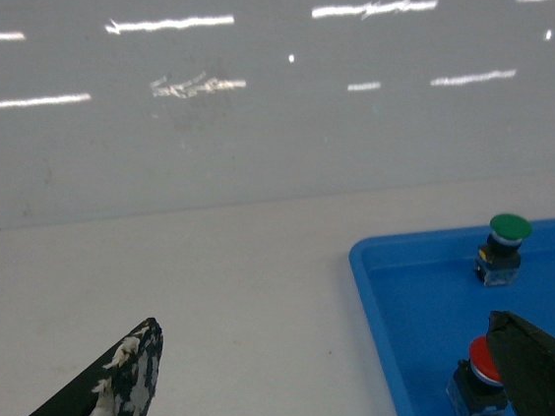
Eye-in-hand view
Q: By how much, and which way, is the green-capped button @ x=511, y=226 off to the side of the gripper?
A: 21.1 cm to the right
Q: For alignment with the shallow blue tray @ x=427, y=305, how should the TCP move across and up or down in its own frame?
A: 13.4 cm to the right / 19.9 cm down
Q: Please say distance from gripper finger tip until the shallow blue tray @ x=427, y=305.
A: 34.6 cm
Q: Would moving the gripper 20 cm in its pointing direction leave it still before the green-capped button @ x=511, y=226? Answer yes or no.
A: yes
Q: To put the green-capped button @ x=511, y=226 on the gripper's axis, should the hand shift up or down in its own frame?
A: down
